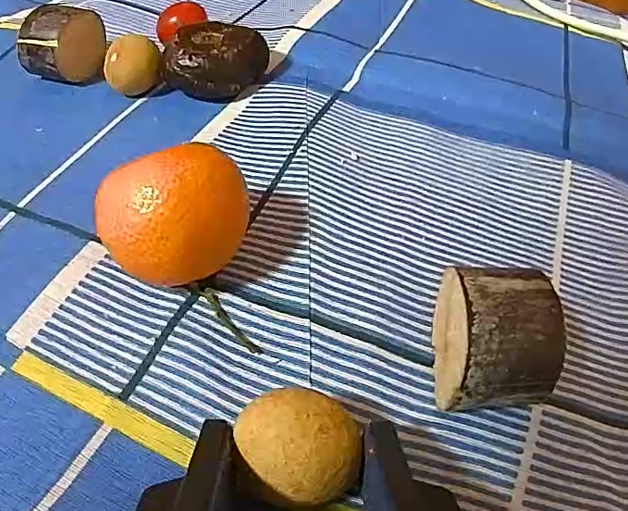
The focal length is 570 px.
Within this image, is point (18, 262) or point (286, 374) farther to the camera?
point (18, 262)

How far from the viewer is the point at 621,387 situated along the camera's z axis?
0.440 feet

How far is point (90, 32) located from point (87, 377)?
0.166 m

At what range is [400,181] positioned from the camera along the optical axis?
7.45 inches

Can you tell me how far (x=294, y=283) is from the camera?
0.512ft

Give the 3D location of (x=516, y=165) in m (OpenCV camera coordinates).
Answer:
(0.075, -0.034, 0.199)

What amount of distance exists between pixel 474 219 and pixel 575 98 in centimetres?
11.5

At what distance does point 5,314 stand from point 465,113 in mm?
184

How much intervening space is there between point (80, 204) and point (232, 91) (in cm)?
8.0

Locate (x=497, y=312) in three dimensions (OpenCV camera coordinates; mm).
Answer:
(39, 12, 116)

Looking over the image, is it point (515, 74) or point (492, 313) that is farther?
point (515, 74)

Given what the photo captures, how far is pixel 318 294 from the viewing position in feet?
0.505

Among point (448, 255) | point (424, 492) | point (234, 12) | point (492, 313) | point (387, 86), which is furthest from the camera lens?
point (234, 12)

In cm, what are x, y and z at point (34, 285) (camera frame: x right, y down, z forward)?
(-8.1, 0.8, 15.2)

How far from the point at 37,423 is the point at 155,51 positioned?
0.163m

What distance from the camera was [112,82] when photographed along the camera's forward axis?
222 mm

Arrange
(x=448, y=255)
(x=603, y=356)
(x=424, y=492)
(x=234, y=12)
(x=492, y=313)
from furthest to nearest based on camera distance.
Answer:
(x=234, y=12), (x=448, y=255), (x=603, y=356), (x=492, y=313), (x=424, y=492)

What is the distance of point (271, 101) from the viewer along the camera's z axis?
0.732 ft

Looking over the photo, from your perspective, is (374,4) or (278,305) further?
(374,4)

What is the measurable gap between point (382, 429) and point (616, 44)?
11.85 inches

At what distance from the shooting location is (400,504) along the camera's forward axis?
87 millimetres

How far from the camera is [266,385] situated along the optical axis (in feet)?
0.436

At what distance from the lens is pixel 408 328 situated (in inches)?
5.79
